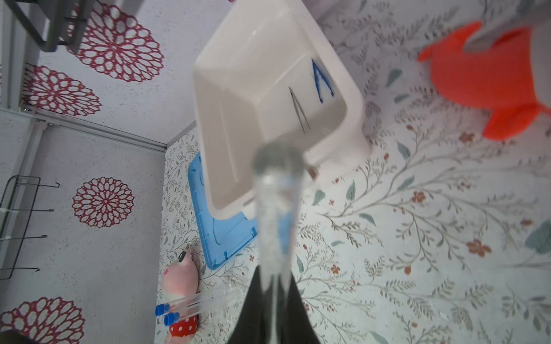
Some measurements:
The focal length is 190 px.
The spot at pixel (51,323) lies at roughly 20.6 in from the camera.
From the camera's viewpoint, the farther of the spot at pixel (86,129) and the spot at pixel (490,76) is the spot at pixel (86,129).
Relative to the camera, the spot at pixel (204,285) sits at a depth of 20.4 in.
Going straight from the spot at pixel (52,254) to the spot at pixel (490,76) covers 39.2 in.
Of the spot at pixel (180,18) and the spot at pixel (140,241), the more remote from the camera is the spot at pixel (140,241).
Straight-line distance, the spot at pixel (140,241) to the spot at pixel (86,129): 16.8 in.
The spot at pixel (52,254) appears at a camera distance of 22.0 in.
